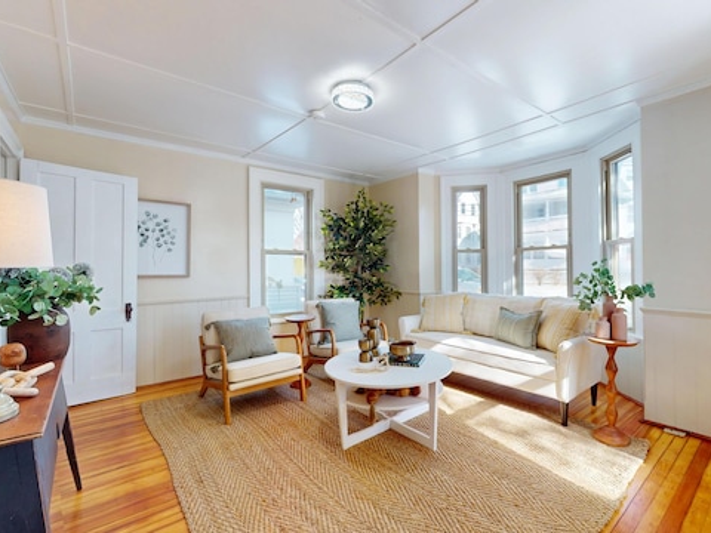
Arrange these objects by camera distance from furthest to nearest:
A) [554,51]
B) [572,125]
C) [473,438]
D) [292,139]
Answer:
[292,139] > [572,125] > [473,438] > [554,51]

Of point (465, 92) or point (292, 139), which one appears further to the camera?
point (292, 139)

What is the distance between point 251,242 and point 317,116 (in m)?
1.86

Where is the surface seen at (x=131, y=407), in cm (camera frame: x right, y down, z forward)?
(-189, 121, 326)

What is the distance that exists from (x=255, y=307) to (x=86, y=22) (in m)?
2.64

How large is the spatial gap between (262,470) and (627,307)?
334 cm

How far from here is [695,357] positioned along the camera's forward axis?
2.33 m

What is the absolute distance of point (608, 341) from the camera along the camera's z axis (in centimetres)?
236

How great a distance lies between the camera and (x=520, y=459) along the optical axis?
215 cm

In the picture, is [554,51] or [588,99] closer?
[554,51]

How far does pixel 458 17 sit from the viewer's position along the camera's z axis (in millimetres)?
1770

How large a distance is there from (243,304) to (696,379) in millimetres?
4193

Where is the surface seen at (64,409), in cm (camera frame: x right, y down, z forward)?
(-155, 77, 209)

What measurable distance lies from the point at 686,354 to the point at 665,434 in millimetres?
596

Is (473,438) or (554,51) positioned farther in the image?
(473,438)

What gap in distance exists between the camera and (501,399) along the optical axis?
3106mm

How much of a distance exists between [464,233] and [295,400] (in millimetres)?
2961

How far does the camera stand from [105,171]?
3.58 meters

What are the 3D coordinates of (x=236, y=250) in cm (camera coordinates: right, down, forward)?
(-134, -18, 428)

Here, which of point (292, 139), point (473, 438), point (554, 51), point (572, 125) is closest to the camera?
point (554, 51)

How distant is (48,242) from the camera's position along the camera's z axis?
1342 millimetres

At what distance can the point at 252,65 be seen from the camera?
2.31m

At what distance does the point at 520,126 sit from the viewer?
3146mm
